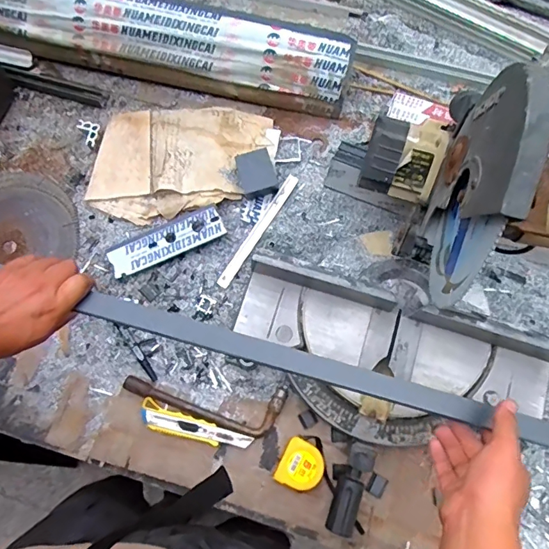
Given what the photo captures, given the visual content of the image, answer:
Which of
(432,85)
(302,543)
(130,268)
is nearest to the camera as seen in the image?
(130,268)

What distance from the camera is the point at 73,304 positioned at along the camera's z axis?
54.8 centimetres

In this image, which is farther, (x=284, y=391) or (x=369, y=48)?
(x=369, y=48)

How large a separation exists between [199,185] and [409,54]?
498 mm

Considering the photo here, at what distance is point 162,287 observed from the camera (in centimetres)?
82.5

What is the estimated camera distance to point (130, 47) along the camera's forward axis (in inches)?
33.37

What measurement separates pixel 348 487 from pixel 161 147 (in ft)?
2.168

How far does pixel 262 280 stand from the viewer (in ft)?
2.386

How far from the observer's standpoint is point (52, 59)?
91.5 centimetres

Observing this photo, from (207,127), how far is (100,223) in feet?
0.881

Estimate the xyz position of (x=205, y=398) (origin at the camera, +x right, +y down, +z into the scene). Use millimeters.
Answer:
(-112, 202, 762)

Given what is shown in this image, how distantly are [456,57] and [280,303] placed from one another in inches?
24.45

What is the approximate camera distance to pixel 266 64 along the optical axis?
2.720 ft

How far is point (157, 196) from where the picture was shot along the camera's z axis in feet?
2.799

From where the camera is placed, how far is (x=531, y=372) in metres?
0.695

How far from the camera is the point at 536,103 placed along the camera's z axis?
1.294 ft

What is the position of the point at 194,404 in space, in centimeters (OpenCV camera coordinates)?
(-12.9, 21.2, 76.1)

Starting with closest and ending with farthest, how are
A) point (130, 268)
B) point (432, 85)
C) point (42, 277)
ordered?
1. point (42, 277)
2. point (130, 268)
3. point (432, 85)

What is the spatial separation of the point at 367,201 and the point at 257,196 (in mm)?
199

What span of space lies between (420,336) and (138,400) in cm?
45.8

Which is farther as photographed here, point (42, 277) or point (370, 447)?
point (370, 447)

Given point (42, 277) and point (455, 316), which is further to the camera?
point (455, 316)

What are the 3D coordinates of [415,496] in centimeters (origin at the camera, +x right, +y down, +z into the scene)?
(22.0, 34.5, 72.8)
